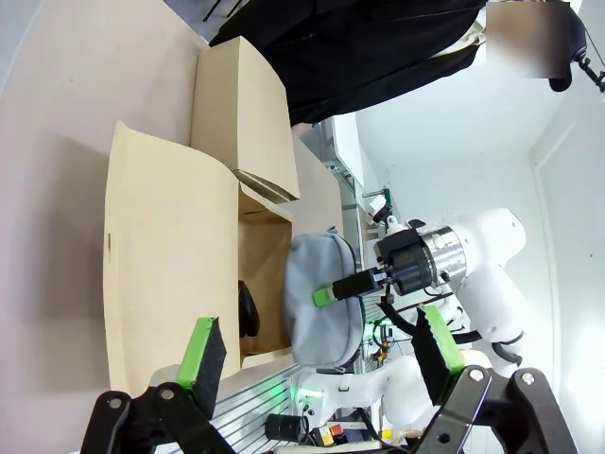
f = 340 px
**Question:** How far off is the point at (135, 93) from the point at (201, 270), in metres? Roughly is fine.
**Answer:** roughly 0.24 metres

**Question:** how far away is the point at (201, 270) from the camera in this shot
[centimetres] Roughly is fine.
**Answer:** roughly 34 centimetres

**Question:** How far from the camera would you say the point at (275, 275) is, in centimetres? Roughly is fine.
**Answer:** roughly 61 centimetres

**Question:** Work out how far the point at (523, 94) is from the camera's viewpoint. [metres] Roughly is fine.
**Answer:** roughly 2.34 metres

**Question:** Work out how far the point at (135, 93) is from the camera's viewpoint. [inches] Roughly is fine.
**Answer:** roughly 15 inches

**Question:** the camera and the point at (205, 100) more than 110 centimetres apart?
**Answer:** no

